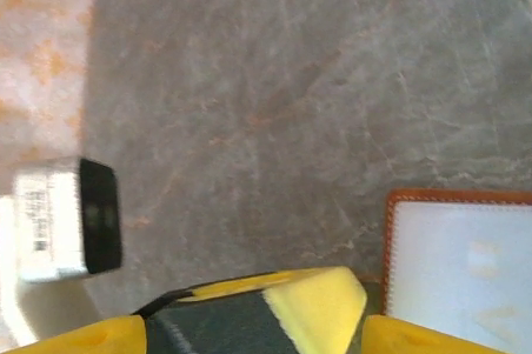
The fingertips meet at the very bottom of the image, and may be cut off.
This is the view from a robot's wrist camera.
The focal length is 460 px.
The distance between the lens and the card holder located at (516, 274) is 133 mm.
Compared with the fingertips, the card holder located at (516, 274) sits off to the side by 76 mm right.
